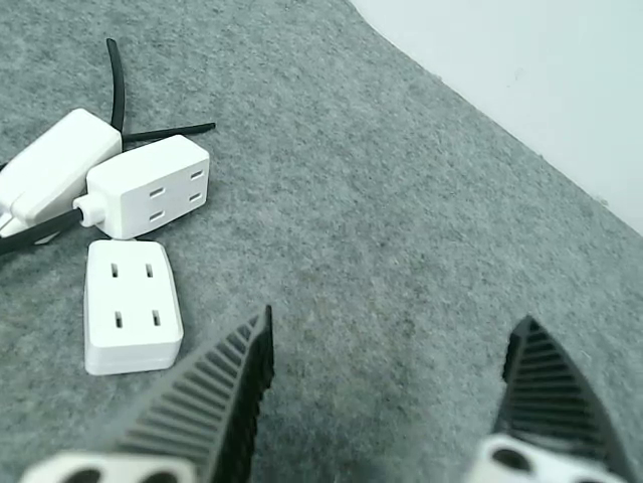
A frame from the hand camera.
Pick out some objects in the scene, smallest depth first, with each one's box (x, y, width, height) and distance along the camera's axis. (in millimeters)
- white power strip: [84, 240, 100, 135], 149 mm
- white power strip: [0, 109, 122, 128], 158 mm
- black cable: [0, 209, 83, 47], 162 mm
- white power strip: [73, 136, 137, 103], 169 mm
- black cable: [106, 38, 19, 94], 212 mm
- black cable: [123, 123, 93, 21], 239 mm

